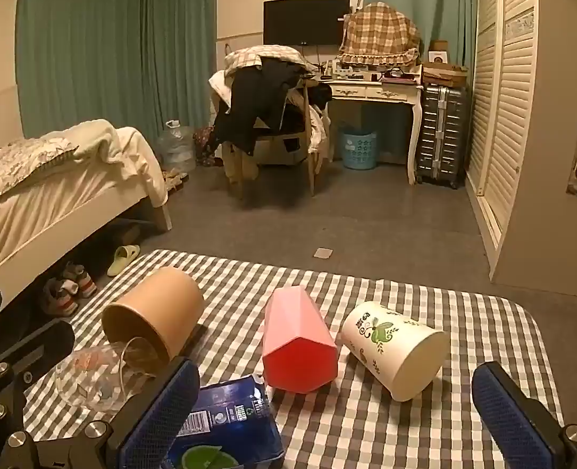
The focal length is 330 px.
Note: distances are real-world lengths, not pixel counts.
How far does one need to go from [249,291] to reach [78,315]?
0.253 m

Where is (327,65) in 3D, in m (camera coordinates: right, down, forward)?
(0.260, -1.331, 2.318)

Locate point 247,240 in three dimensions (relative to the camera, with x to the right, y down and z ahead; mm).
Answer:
(-206, 26, 1625)

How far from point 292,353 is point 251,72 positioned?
1.568 metres

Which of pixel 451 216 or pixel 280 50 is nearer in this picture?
pixel 280 50

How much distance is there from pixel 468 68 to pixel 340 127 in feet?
3.831

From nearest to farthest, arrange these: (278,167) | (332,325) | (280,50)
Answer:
(332,325) → (280,50) → (278,167)

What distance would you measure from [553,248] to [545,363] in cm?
105.5

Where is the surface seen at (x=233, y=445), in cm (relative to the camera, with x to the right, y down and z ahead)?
(-4.1, 13.8, 18.5)

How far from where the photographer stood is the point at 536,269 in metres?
1.051

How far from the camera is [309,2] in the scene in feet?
7.343

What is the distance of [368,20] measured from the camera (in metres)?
2.107

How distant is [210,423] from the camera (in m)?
0.187

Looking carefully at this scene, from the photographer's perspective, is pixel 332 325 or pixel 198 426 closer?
pixel 198 426

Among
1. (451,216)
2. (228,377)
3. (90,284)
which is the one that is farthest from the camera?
(451,216)

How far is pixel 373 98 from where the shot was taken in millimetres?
2073

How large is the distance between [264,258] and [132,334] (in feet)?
3.829

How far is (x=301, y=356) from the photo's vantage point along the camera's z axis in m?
0.252

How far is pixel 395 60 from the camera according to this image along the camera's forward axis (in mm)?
2088

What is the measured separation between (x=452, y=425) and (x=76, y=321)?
459 mm

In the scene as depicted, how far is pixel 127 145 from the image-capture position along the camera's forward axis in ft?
4.619

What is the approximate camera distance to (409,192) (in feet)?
6.768

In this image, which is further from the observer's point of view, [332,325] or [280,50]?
[280,50]
